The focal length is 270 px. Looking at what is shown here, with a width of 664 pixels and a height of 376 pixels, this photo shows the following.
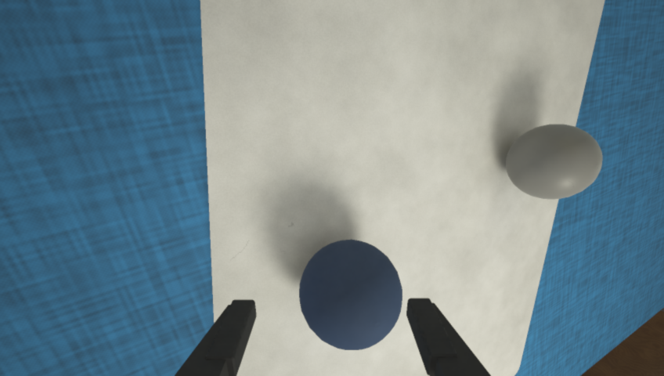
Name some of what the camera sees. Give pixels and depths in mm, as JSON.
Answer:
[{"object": "ball", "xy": [351, 294], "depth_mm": 146}]

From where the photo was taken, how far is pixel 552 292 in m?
0.350

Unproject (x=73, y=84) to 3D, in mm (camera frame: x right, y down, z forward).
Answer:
(-124, -49, 130)

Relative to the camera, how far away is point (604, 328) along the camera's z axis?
0.441m

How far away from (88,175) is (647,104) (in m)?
0.571

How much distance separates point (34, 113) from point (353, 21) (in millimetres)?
176

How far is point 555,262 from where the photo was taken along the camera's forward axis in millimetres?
337

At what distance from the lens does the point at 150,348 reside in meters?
0.169

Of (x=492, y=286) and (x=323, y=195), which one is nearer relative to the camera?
(x=323, y=195)

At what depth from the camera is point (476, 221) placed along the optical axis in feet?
0.859

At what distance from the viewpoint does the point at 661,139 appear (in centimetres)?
37.8

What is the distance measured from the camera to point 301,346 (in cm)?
21.2

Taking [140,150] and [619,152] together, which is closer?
[140,150]

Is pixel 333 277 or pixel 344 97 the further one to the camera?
pixel 344 97

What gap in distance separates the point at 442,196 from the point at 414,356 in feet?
0.534

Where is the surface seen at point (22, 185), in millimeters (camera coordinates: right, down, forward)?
(-149, -1, 130)

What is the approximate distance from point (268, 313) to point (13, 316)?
0.133 m

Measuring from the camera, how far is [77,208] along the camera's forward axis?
140mm
